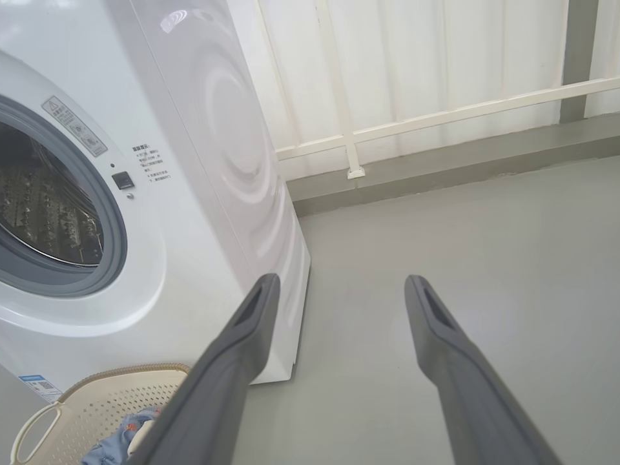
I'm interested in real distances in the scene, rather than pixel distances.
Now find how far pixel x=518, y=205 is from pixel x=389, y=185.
45.1 cm
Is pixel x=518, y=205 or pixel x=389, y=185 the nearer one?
Pixel x=518, y=205
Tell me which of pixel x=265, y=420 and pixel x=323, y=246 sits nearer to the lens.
Pixel x=265, y=420
